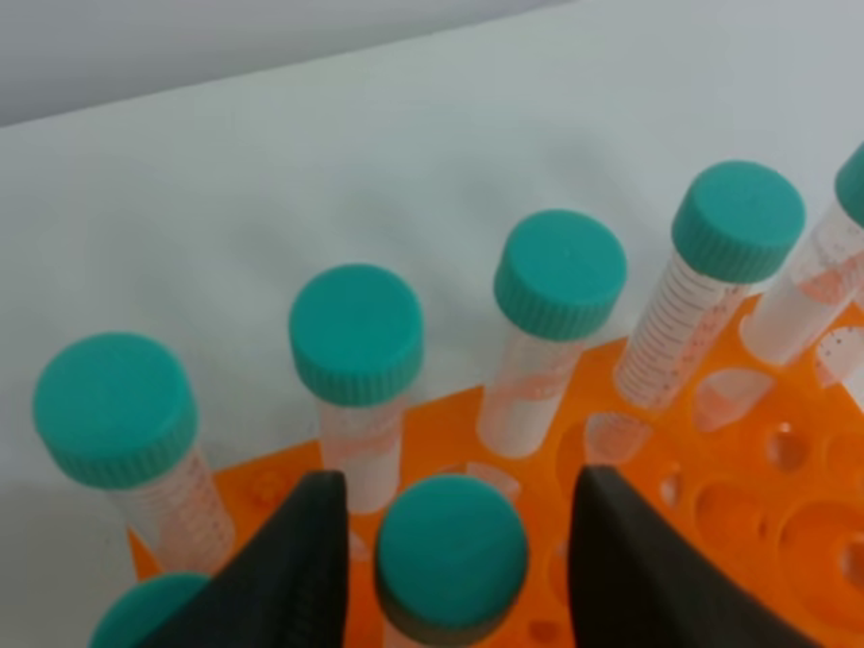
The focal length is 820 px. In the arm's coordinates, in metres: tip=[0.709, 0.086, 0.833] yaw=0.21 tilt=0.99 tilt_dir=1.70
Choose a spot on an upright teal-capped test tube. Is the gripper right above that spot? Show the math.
Upright teal-capped test tube: at (452, 554)
Going straight down, the gripper lands at: (462, 528)
Offset right in the picture ≈ -0.004 m
Offset up in the picture ≈ -0.010 m
Picture right, in the arm's axes = (cos(yaw), sin(yaw)) = (cos(0.21), sin(0.21)) = (0.978, 0.208)
Picture up, in the arm's axes = (-sin(yaw), cos(yaw)) = (-0.208, 0.978)
Move = offset right × picture right + offset up × picture up = -0.004 × (0.978, 0.208) + (-0.010) × (-0.208, 0.978) = (-0.002, -0.011) m
Goal = tip + move = (0.709, 0.086) + (-0.002, -0.011) = (0.707, 0.075) m
Length of the move = √((-0.002)² + (-0.011)²) = 0.011 m
Lined up (within 0.02 m)? 0.011 < 0.02, so yes
